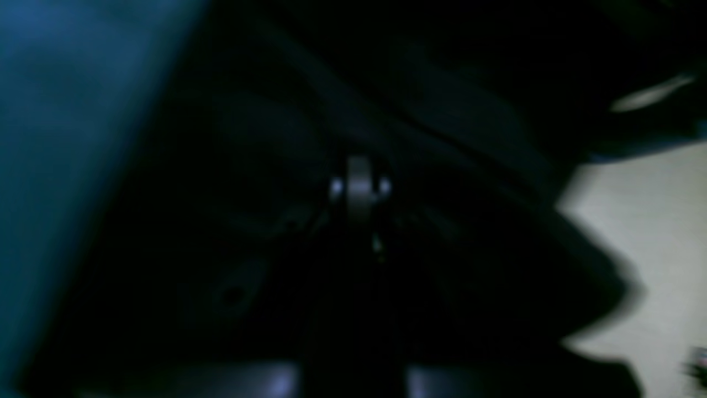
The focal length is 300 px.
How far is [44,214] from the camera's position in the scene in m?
0.13

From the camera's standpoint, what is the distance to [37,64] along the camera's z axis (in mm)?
129

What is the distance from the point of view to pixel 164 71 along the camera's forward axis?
0.14 metres

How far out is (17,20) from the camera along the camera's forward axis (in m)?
0.13

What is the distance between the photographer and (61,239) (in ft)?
0.43

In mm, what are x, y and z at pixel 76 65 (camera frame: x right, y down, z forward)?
(-126, -61, 131)

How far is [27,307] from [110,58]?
0.378 feet

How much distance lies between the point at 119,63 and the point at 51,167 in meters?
0.06

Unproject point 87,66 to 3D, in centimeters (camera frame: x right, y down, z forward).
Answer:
(-12.2, -6.1, 13.2)

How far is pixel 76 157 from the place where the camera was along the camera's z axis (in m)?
0.13

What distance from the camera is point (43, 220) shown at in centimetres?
13.3

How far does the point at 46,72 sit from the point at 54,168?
0.04 meters

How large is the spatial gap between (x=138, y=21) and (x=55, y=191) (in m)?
0.09

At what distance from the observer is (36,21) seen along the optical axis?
128mm

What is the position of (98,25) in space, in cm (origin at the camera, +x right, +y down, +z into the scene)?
(-11.7, -7.9, 13.2)

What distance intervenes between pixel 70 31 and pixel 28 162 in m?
0.06

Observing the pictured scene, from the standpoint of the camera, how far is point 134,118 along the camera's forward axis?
138 millimetres

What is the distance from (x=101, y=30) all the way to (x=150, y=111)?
4.0cm
